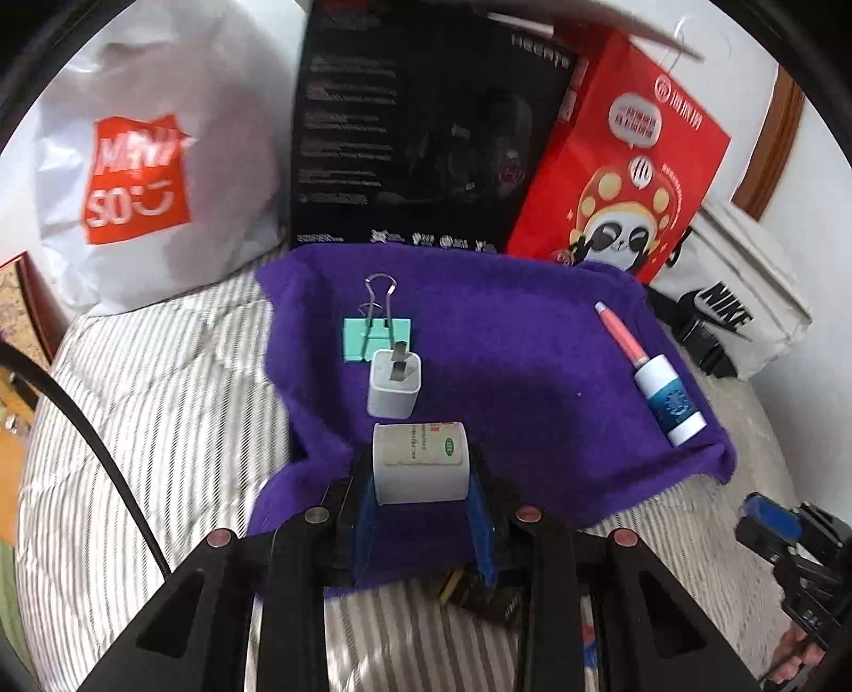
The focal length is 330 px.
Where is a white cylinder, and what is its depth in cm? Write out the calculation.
Pixel: (421, 462)
Endpoints: (372, 464), (468, 459)
Span in pixels = √((468 - 372)² + (464 - 459)²) = 96 px
Physical span ≈ 3.0 cm
Depth = focal length × physical span / span in pixels = 330 × 3.0 / 96 = 10.3 cm
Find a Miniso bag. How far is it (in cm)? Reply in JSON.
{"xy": [187, 195], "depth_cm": 13.6}
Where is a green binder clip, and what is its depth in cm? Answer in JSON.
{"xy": [365, 335], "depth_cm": 19.5}
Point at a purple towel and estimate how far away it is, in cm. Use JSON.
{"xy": [522, 361], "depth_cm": 23.2}
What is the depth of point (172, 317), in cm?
19.8
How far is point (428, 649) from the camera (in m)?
0.11
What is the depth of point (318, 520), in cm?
7.4
